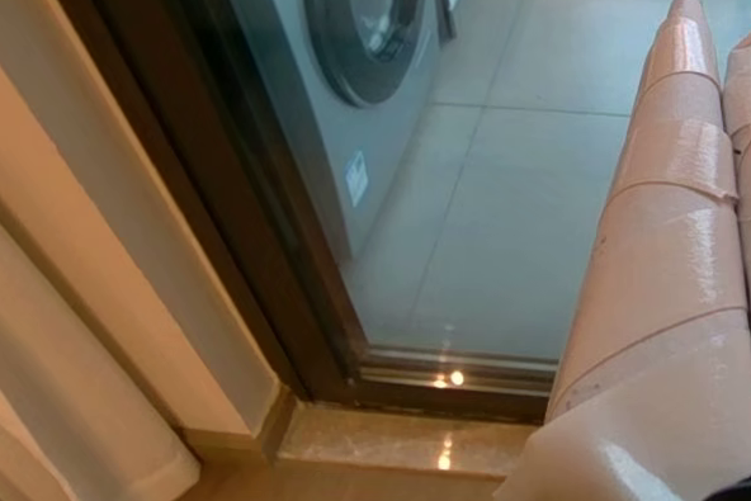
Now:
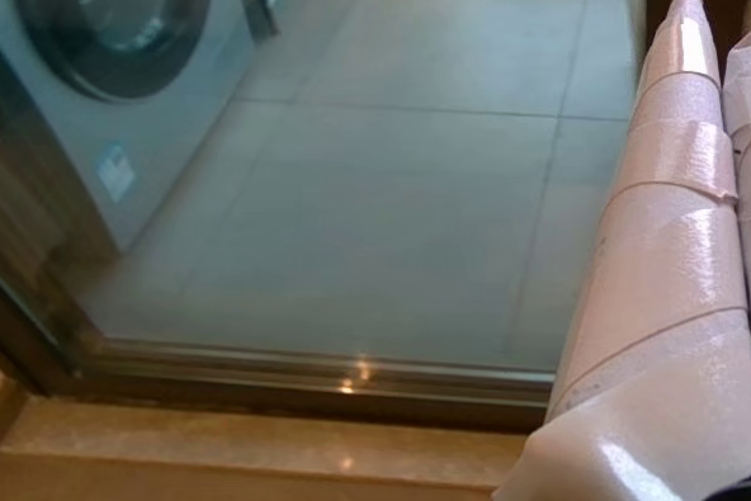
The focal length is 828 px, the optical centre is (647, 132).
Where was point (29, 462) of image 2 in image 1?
[308, 468]
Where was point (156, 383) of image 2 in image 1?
[411, 382]
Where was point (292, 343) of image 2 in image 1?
[545, 334]
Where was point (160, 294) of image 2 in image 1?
[423, 294]
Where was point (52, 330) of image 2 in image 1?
[323, 334]
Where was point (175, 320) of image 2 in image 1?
[432, 318]
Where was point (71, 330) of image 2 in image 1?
[338, 333]
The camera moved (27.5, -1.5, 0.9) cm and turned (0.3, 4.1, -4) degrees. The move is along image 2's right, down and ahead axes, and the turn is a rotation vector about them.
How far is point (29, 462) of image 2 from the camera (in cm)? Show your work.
In image 1: (308, 468)
Lens distortion: too large to triangulate
Estimated depth ≈ 129.0 cm
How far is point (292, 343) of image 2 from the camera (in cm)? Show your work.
In image 1: (545, 334)
Lens distortion: small
Corrected for the turn = (545, 334) rotated by (-0.3, -4.1, 4) degrees = (470, 331)
Disparity in x = 470 − 292 = 178 px
Pixels from centre = 470 − 647 = -177 px
Depth = (focal length × move right − pixels from centre × move ahead) / disparity = (828 × 27.5 − (-177) × 0.9) / 178 = (22770 − (-159.3)) / 178 = 22929.3 / 178 = 128.8 cm
